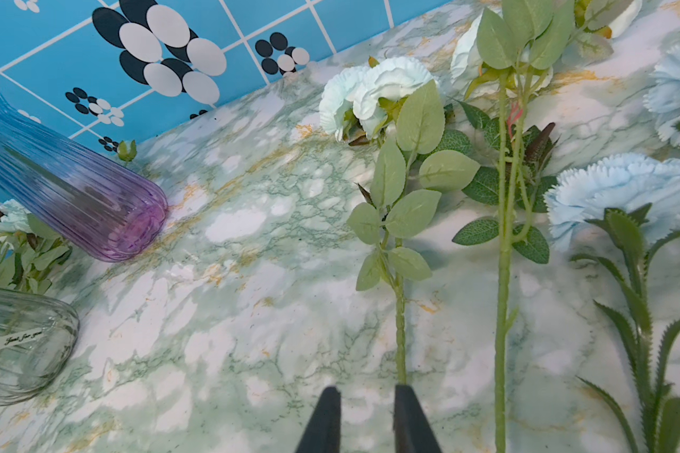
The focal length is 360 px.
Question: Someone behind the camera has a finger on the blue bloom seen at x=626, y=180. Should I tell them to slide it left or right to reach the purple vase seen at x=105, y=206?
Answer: left

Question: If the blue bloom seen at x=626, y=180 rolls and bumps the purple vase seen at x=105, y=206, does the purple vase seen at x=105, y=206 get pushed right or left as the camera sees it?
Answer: left

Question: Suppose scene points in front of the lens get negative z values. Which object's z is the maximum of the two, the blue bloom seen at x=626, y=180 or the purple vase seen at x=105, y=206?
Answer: the blue bloom

